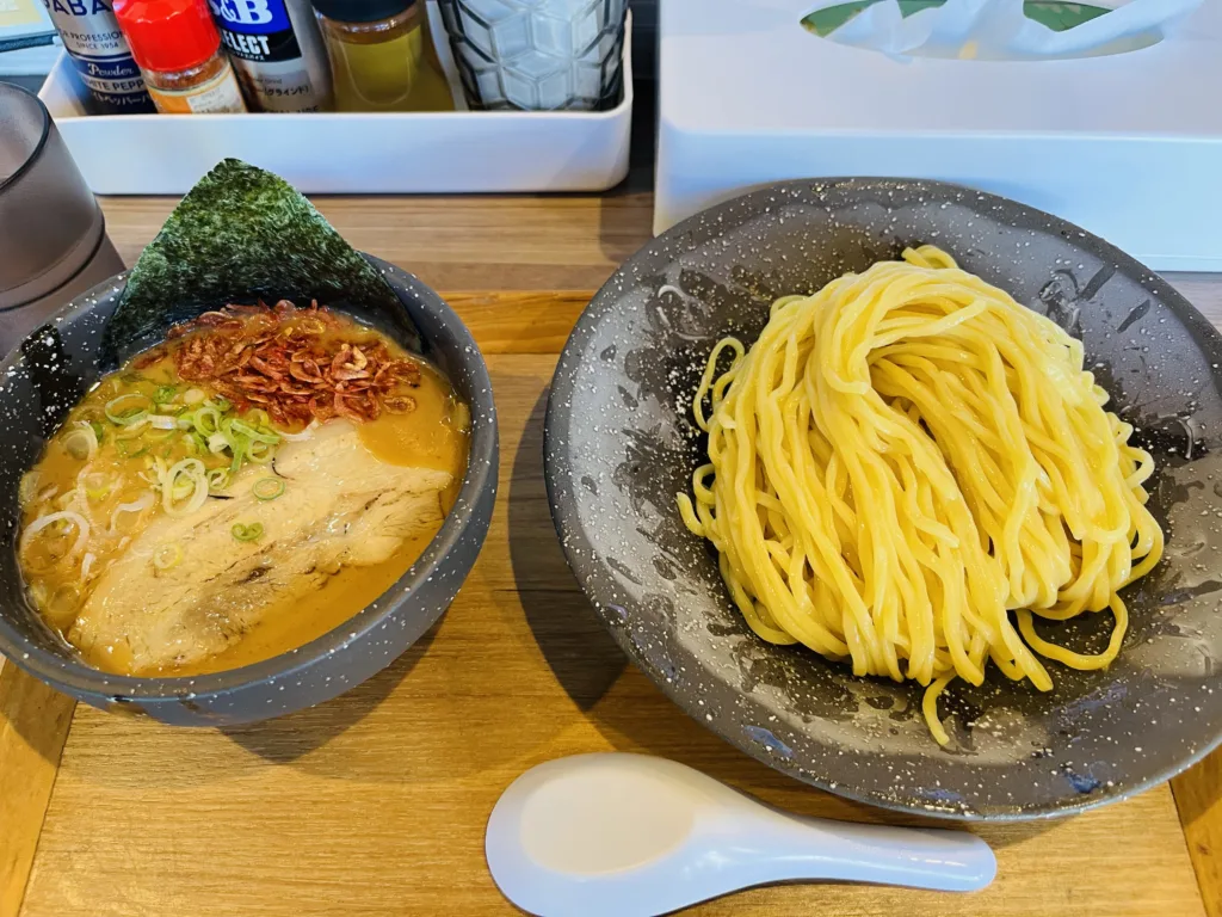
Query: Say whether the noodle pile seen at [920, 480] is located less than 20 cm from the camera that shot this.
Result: no
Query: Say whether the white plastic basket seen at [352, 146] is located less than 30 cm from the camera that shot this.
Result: no
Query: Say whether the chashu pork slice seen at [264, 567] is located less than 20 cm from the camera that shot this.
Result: no
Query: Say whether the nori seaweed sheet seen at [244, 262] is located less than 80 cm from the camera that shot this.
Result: yes
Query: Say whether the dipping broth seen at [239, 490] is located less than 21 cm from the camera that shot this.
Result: no
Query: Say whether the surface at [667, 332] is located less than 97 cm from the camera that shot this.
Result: yes
